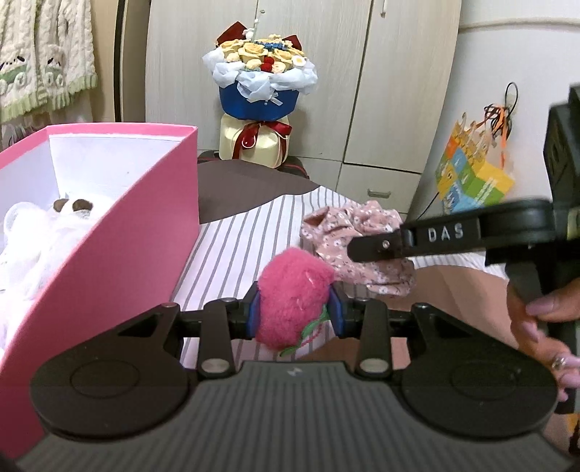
Prompt: If the fluffy pink plush were picked up and set down at the pink box near (127,266), which way would it have moved across the image: left or right?
Response: Left.

Prompt: Is the fluffy pink plush narrower than 2.4 centimetres or not? True or false?
Response: False.

